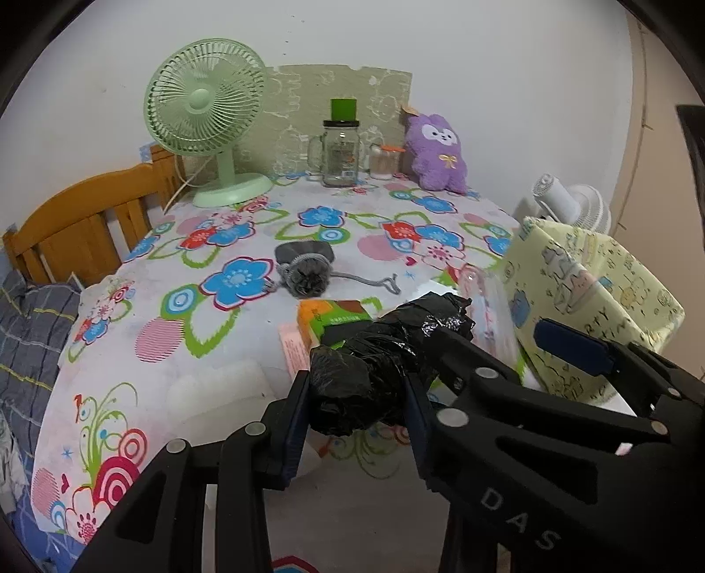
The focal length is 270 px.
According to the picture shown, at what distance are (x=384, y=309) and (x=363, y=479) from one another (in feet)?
0.489

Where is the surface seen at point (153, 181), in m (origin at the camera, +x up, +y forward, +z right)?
(0.307, 0.467, -0.486)

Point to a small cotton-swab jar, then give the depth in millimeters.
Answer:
(383, 160), 539 millimeters

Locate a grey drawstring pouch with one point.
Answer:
[304, 269]

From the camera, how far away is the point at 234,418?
0.438 feet

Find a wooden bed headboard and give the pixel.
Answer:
(83, 220)

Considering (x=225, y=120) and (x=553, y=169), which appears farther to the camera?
(x=553, y=169)

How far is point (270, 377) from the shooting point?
0.611 ft

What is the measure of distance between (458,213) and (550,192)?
16.13 inches

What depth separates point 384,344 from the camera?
114mm

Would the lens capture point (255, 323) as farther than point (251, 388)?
Yes

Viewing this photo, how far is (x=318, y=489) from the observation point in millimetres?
129

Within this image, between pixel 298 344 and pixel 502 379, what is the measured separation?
155mm

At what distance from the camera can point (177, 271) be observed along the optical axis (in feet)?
0.911

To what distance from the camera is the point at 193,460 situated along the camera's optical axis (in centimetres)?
6.1

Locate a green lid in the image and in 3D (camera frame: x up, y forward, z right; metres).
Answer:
[343,110], at (0.373, 0.413, -0.022)

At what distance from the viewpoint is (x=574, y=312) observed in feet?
0.478

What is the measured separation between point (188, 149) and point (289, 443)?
478 mm

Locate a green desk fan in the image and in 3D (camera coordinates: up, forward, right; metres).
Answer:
(206,118), at (0.293, 0.296, -0.230)

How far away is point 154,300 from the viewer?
0.239 metres

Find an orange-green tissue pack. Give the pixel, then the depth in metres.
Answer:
(334, 318), 0.185 metres

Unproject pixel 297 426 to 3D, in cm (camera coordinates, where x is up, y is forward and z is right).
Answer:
(-3.8, 8.1, -1.9)
